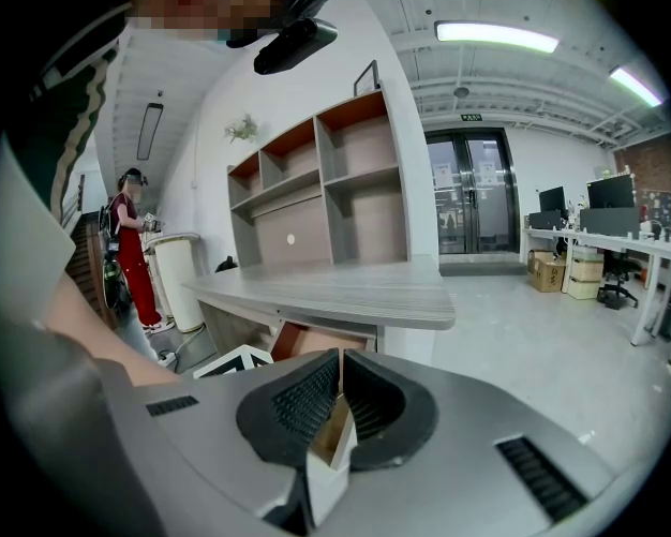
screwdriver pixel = can't see any screwdriver
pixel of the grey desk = (347, 295)
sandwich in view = no
